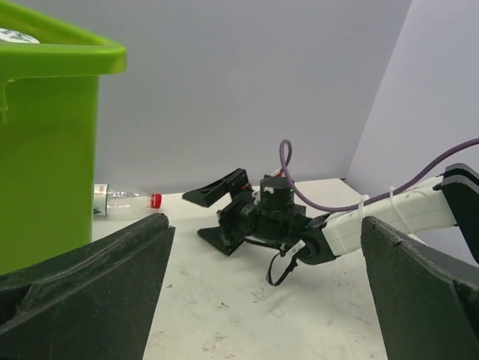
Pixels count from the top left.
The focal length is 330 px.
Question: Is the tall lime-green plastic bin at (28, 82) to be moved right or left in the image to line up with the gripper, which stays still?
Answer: right

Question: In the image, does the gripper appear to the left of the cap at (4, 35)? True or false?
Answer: false

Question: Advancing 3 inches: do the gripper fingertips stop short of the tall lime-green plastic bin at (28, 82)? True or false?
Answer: true

